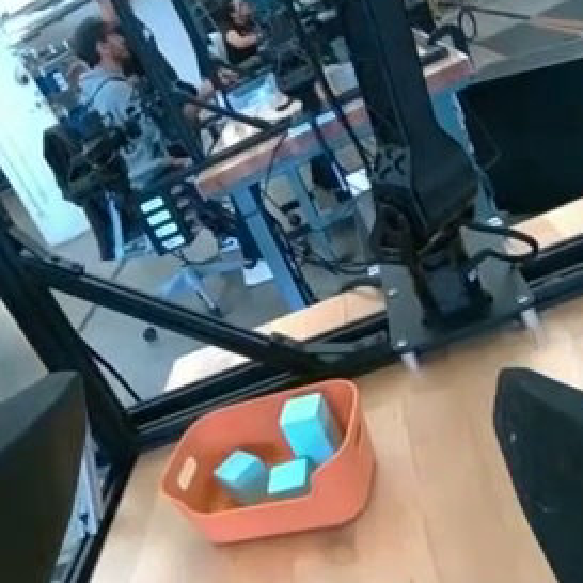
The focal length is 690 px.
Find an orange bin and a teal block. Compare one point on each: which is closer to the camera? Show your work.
Orange bin: pixel (242, 426), depth ≈ 56.2 cm
Teal block: pixel (308, 423), depth ≈ 50.0 cm
Compare the depths: 50.0 < 56.2
Answer: teal block
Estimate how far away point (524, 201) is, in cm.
252.3
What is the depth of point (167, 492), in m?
0.514
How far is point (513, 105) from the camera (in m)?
2.377
